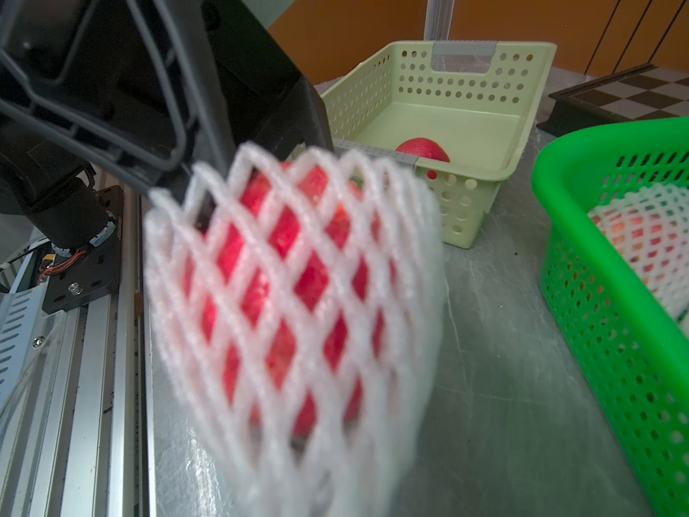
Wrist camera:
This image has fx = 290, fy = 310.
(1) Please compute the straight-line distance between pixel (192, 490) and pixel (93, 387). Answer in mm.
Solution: Around 122 millimetres.
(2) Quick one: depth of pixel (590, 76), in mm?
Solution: It's roughly 500 millimetres from the lens.
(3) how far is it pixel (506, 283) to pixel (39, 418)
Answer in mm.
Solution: Straight line: 382 millimetres.
